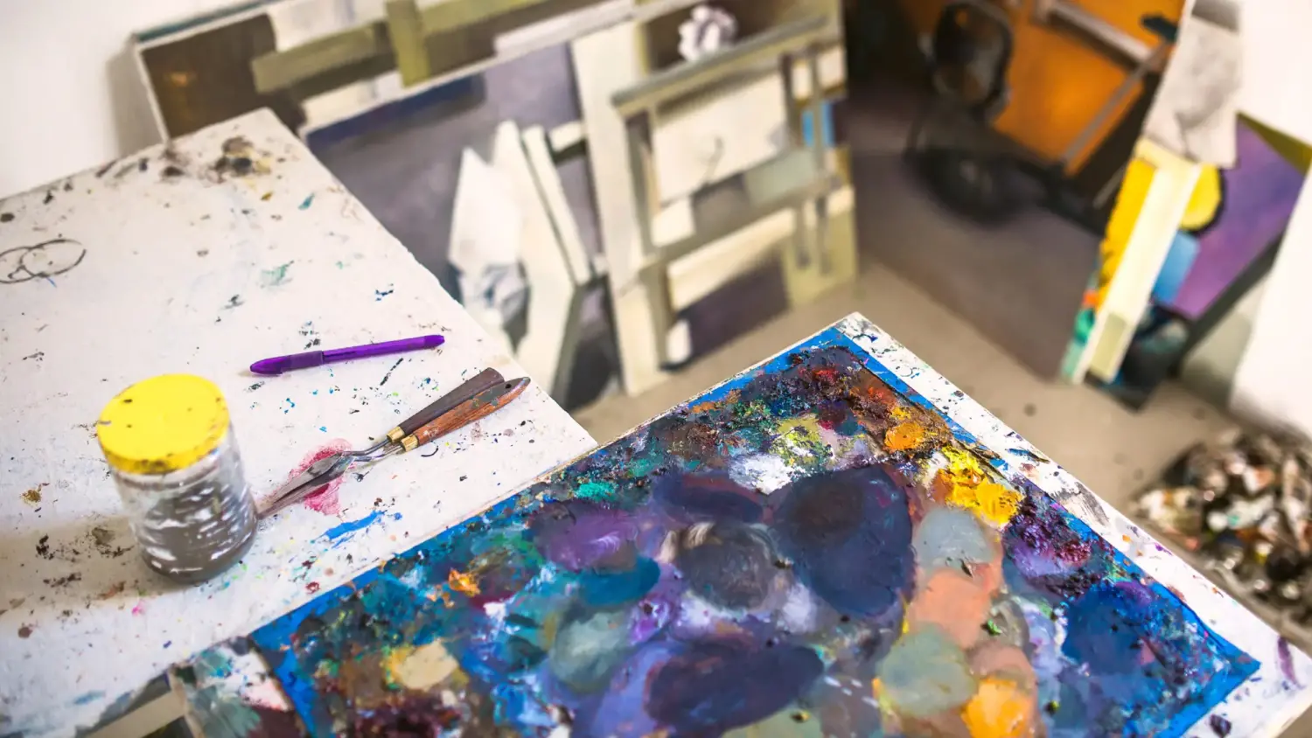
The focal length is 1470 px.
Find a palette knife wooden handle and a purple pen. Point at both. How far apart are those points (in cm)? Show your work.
Palette knife wooden handle: at (467, 412), depth ≈ 102.4 cm
Purple pen: at (344, 354), depth ≈ 106.6 cm
Offset across the image ≈ 10.3 cm
Depth offset = 106.6 - 102.4 = 4.2 cm
Distance = sqrt(offset across the image^2 + depth offset^2) = sqrt(10.3^2 + 4.2^2) = 11.1 cm
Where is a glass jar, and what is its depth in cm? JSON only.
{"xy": [180, 476], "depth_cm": 87.4}
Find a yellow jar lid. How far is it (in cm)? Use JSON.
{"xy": [163, 423], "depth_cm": 87.9}
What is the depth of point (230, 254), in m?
1.17
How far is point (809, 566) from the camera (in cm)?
93.1
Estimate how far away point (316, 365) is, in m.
1.06
